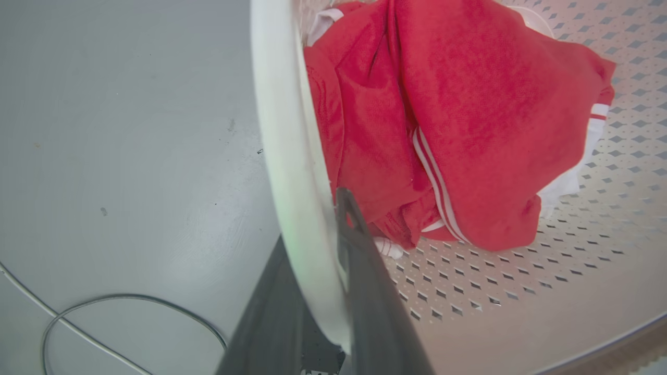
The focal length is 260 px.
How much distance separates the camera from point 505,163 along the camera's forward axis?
7.69 inches

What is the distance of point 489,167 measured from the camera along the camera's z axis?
194 millimetres

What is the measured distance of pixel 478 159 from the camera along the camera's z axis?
0.194 m
